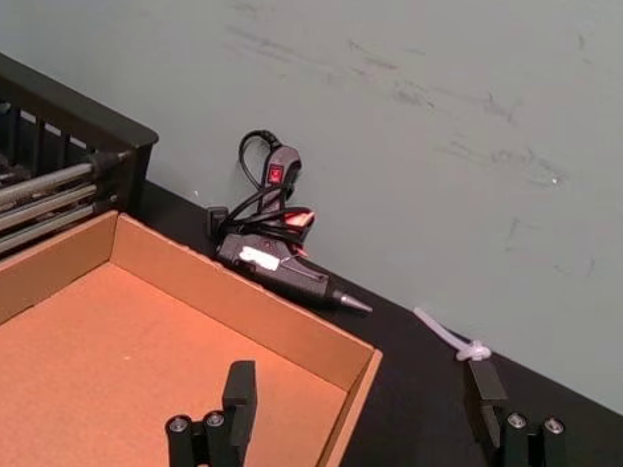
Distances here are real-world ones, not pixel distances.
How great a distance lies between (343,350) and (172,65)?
0.28 meters

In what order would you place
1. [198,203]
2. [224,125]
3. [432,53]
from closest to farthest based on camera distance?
[432,53] → [224,125] → [198,203]

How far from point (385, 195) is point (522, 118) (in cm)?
11.6

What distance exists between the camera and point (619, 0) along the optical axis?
30.2cm

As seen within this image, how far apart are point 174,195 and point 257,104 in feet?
0.40

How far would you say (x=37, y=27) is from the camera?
480mm

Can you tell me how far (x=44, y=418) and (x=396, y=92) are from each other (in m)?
0.29

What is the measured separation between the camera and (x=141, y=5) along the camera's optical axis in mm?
431

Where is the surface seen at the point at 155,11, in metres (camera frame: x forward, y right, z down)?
(0.427, -0.126, -0.181)

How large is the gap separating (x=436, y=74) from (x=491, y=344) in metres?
0.22

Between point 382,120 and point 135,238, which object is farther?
point 382,120

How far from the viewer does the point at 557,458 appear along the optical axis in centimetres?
14.3

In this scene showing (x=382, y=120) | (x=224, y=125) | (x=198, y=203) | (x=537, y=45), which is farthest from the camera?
(x=198, y=203)

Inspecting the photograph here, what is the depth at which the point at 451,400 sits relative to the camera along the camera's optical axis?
0.36 meters

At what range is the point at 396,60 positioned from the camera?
1.197 ft

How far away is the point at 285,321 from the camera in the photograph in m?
0.33

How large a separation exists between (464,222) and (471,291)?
0.06 metres

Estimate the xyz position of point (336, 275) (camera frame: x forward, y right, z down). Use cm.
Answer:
(44.8, 2.1, 3.5)

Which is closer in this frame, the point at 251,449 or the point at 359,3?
the point at 251,449

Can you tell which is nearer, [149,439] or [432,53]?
[149,439]

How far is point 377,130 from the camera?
1.274 ft

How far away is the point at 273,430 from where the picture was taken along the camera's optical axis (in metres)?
0.29

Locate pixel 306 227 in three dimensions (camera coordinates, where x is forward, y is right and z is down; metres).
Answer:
(0.413, -0.003, -0.005)
